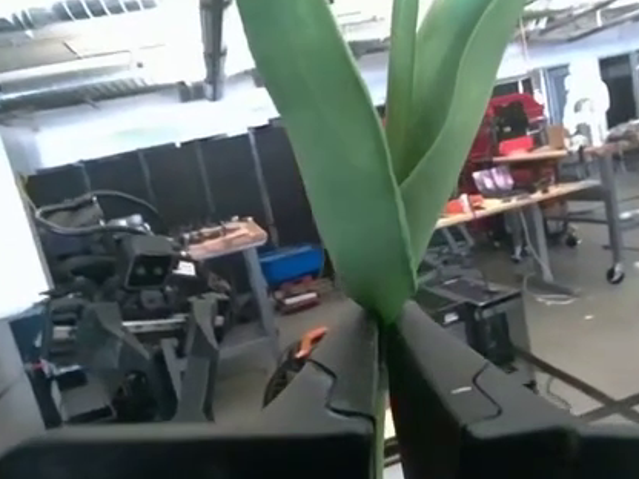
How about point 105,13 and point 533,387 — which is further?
point 105,13

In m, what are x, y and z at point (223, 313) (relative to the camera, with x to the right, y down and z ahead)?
(-0.106, 0.082, 0.555)

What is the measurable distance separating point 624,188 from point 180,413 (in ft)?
12.941

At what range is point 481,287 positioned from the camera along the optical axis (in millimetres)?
2406

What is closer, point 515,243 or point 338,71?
point 338,71

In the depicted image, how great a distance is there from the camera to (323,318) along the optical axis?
3769 millimetres

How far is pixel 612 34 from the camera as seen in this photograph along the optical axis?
4835 millimetres

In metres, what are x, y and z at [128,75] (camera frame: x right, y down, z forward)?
(-1.752, -1.503, 4.588)

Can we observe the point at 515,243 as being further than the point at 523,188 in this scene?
Yes

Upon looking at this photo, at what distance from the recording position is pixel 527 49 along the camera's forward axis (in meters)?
4.982

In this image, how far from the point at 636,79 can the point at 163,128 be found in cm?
470.6

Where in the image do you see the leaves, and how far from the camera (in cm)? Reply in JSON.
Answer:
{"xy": [352, 169], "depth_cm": 9.2}

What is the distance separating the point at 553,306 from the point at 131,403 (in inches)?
105.69

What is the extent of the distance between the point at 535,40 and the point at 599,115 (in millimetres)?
2170

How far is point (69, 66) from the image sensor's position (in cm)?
434.2

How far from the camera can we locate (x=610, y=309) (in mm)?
3002

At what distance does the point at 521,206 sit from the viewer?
10.424ft

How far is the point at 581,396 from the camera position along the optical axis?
221.7 cm
